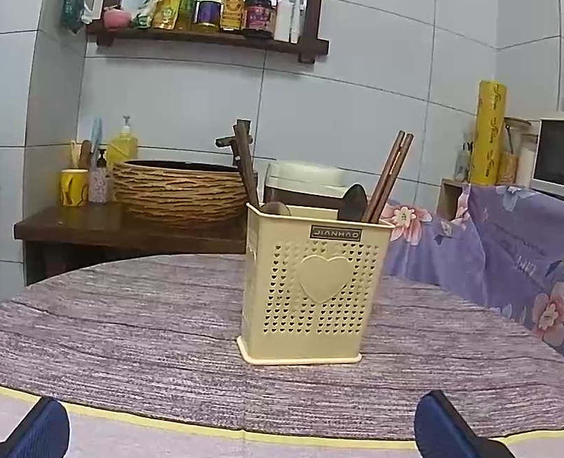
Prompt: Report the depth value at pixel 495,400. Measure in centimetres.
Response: approximately 39.5 cm

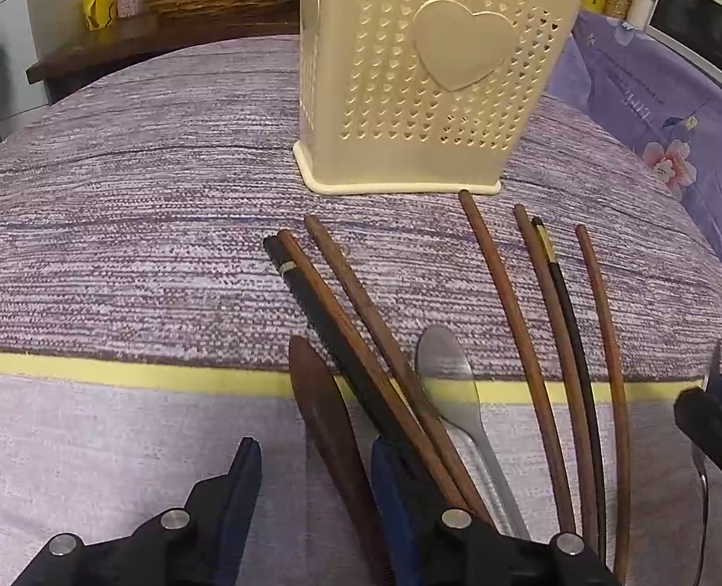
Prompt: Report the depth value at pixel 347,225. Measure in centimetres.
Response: approximately 20.0 cm

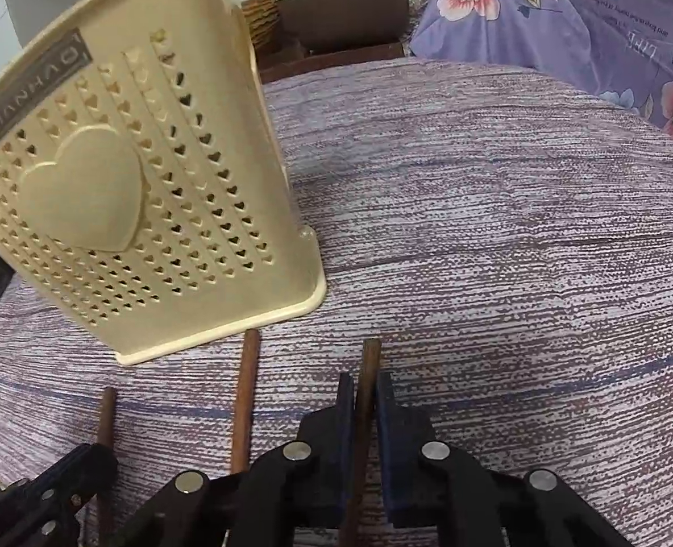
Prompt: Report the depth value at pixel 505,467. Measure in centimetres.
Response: approximately 10.0 cm

